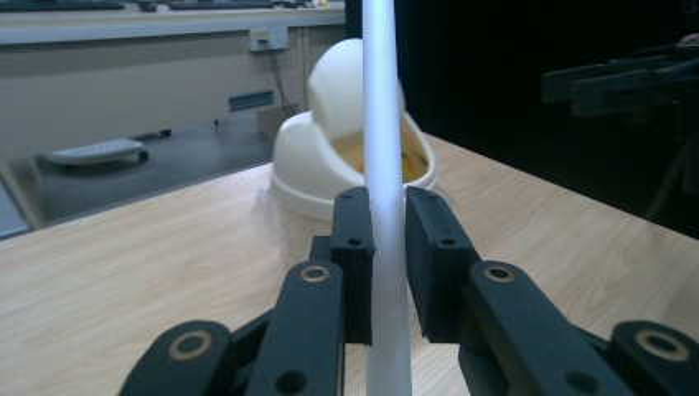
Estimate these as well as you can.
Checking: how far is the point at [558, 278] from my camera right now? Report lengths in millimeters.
382
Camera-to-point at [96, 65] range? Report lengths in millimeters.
1189
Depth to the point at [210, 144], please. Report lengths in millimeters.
2044
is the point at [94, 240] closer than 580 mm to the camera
yes
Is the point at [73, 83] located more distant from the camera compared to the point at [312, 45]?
no
